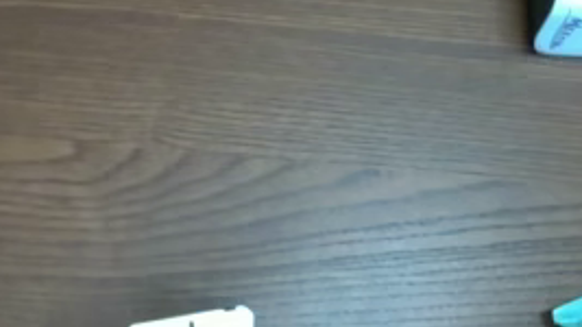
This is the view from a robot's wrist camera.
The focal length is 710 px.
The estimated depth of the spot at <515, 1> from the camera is forty-nine centimetres.
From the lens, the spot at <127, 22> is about forty-seven centimetres away.
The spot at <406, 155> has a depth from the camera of forty-five centimetres.
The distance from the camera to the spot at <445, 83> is forty-seven centimetres.
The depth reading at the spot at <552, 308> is forty-three centimetres.
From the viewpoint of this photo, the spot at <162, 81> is forty-six centimetres away.
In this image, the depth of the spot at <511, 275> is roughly forty-three centimetres.
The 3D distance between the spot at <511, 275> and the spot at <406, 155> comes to ten centimetres.
